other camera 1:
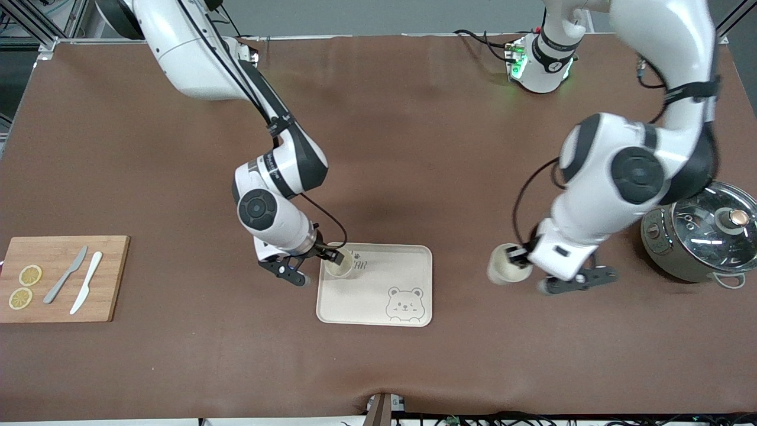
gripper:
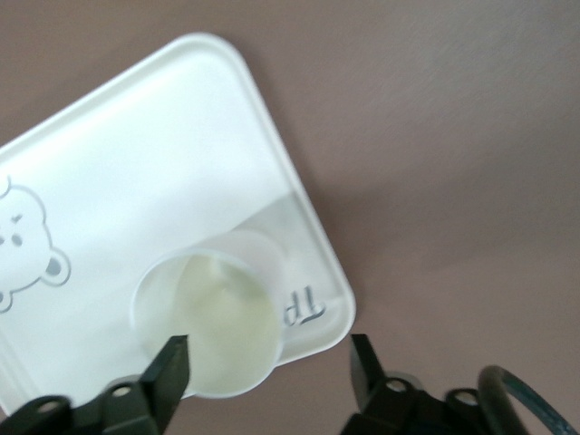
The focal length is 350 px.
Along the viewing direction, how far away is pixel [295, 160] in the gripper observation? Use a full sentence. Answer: Along the camera's viewing axis, pixel [295, 160] in the gripper observation is 0.227 metres out.
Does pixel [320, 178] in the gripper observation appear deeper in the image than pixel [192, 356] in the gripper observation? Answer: yes
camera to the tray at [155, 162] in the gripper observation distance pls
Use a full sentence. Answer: In camera coordinates, the tray at [155, 162] in the gripper observation has a depth of 0.234 metres.
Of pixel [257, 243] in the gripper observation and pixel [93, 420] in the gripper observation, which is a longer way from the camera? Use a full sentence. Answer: Of the two, pixel [257, 243] in the gripper observation and pixel [93, 420] in the gripper observation, the farther is pixel [257, 243] in the gripper observation.
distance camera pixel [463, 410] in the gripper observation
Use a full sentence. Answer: Along the camera's viewing axis, pixel [463, 410] in the gripper observation is 0.096 metres out.
